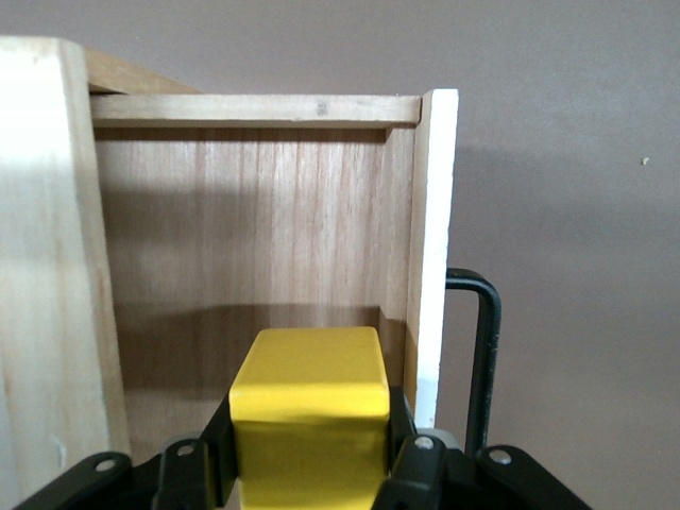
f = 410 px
the open drawer at pixel (249, 230) z distance from camera	188 mm
the spot at pixel (443, 201) → the yellow block at pixel (310, 409) length	87 mm
camera-to-box at pixel (47, 266) distance	133 mm
the yellow block at pixel (310, 409) z-depth	125 mm
